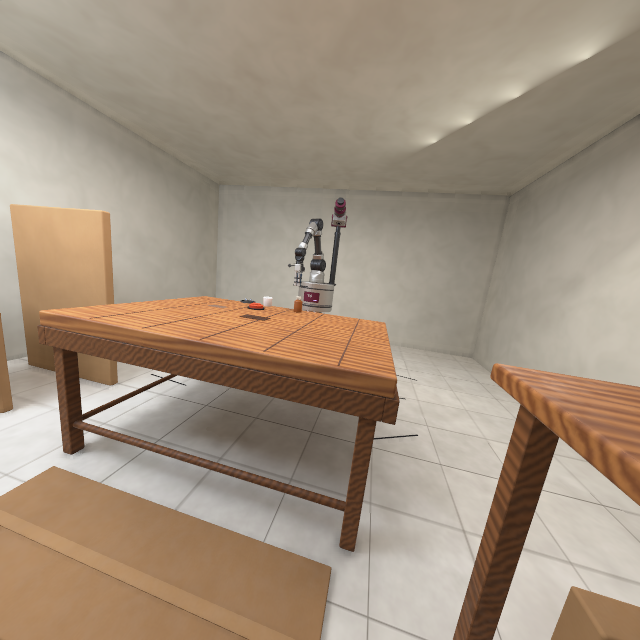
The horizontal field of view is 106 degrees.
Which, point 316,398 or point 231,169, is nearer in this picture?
point 316,398

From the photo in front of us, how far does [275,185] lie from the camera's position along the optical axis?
4547 millimetres

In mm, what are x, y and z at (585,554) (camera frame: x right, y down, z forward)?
(1255, 1109, 1142)

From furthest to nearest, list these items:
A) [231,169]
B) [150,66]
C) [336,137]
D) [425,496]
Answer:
[231,169] → [336,137] → [150,66] → [425,496]

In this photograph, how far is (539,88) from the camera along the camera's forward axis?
1.812 meters

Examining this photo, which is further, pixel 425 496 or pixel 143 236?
pixel 143 236

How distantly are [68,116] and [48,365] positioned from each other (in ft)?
8.379

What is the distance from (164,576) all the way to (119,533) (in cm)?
29.2

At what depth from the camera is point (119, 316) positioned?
1279 millimetres

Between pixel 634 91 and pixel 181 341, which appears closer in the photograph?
pixel 181 341

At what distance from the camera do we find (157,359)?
1095 millimetres

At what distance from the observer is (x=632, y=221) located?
73.50 inches

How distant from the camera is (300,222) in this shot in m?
4.610

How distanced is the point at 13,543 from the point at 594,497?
292.9 cm

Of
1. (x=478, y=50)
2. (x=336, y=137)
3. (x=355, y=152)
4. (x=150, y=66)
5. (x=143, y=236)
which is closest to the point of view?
(x=478, y=50)

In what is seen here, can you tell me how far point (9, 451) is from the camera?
134.6 centimetres

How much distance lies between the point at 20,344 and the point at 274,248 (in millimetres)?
3587

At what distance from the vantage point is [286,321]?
1629 mm

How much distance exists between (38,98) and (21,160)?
62.8 cm

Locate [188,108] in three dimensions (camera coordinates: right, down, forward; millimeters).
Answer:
(-1376, -2214, 2528)

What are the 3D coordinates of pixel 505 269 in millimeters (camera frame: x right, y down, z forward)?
(2785, -758, 3626)

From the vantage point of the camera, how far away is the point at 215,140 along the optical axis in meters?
3.126

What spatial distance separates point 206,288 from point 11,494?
421.0 cm
